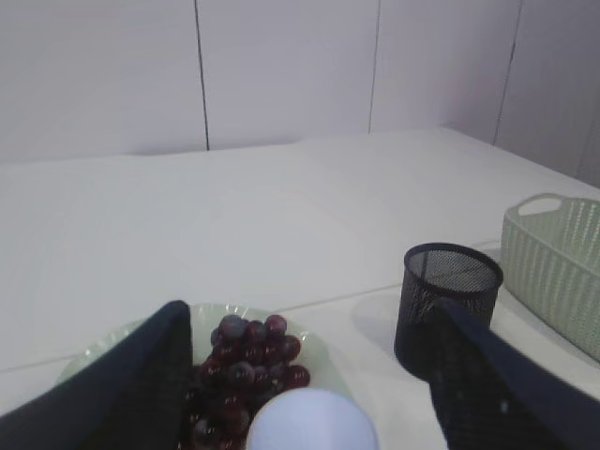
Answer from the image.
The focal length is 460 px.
Measure the sideways offset of the pale green plate located at 207,314 from the jaws. Reply in plain English. -> It's 3 inches left.
How far forward of the tool tip is the pale green plate located at 207,314, along the tool axis? Reply in plain English. -> 10 inches more.
